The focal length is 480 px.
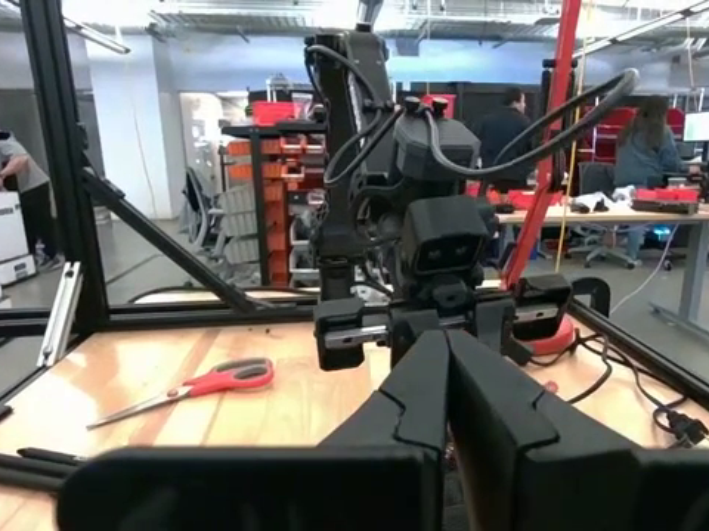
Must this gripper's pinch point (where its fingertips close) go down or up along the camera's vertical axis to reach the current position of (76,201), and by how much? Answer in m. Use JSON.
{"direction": "up", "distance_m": 0.109}

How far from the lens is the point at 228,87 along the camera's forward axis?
4.833m

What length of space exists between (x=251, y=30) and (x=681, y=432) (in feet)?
16.998

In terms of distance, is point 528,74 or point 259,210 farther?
point 528,74

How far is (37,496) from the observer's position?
0.395 meters

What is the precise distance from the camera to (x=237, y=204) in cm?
283.1

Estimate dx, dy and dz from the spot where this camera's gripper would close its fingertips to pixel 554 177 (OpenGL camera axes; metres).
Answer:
(0.182, 0.108, -0.358)

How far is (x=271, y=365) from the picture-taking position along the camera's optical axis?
596 millimetres

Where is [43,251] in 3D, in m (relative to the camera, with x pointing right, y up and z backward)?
(-2.376, 0.107, -3.863)

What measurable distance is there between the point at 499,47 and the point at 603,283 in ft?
15.857

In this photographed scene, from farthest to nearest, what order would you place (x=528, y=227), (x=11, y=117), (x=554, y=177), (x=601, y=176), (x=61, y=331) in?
(x=11, y=117) → (x=601, y=176) → (x=61, y=331) → (x=528, y=227) → (x=554, y=177)

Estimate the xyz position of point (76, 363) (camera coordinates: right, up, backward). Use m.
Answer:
(-0.354, -0.126, -0.639)

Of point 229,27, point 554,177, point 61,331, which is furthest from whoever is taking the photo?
point 229,27

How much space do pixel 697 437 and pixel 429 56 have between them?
16.755 feet

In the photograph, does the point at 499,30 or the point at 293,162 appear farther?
the point at 499,30

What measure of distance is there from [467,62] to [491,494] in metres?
5.427

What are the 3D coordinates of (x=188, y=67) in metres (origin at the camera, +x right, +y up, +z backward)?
(-1.611, 1.943, -4.810)

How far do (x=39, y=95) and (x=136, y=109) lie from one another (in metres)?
4.611

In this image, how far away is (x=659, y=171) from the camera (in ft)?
10.054

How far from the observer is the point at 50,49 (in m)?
0.654

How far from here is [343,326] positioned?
1.054 ft

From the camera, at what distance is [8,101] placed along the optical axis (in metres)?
4.345

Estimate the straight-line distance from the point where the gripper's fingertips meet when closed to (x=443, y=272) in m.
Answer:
0.226

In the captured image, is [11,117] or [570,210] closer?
[570,210]

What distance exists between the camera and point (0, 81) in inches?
171.40

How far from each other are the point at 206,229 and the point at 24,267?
1.390 meters

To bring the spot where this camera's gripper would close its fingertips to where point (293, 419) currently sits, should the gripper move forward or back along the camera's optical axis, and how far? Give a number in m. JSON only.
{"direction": "forward", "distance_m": 0.381}
